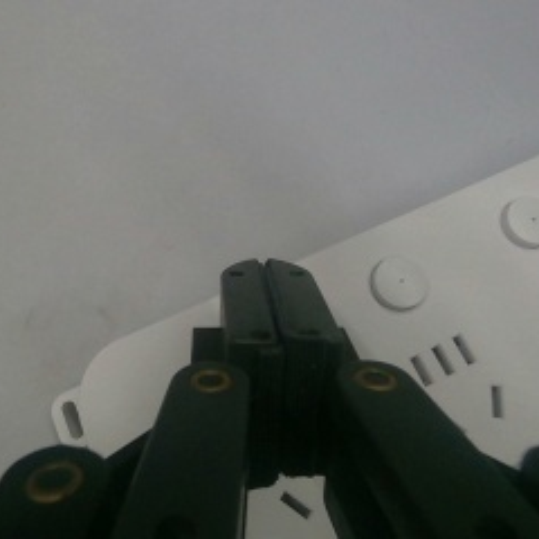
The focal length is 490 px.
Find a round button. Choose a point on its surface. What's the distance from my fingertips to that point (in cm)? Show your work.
Where the fingertips would meet: at (246, 297), depth ≈ 11.2 cm
Round button: at (398, 281), depth ≈ 12.9 cm
Forward = object depth − fingertip depth = 12.9 − 11.2 = 1.7 cm
Right of the fingertips ≈ 4.1 cm
Down from the fingertips ≈ -0.3 cm
Straight-line distance = √(forward² + right² + down²) = √(1.7² + 4.1² + (-0.3)²) = 4.4 cm
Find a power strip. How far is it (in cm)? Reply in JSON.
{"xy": [508, 290], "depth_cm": 12.9}
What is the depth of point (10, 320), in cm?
15.7
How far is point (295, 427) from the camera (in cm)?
7.6
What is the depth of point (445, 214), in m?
0.136
